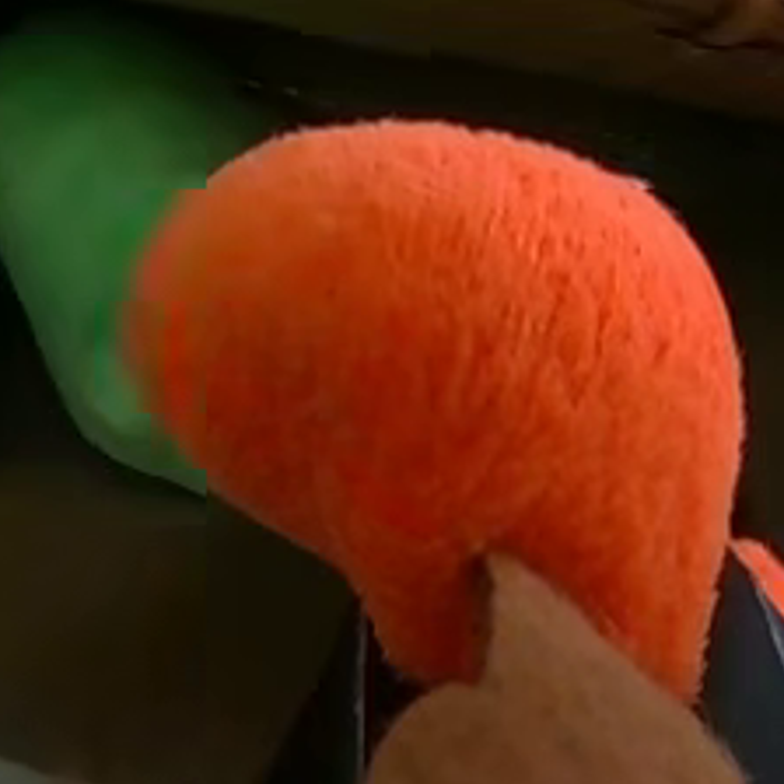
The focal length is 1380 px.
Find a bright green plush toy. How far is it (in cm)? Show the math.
Position in the image: (92, 120)
Endpoints: (61, 395), (133, 24)
Size in the image = √((133 − 61)² + (395 − 24)²) = 378 px
True size ≈ 5.5 cm
Depth = focal length × true size ÷ size in the image = 1380 × 5.5 ÷ 378 = 20.1 cm
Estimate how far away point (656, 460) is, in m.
0.074
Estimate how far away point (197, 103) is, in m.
0.193
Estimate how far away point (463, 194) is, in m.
0.076
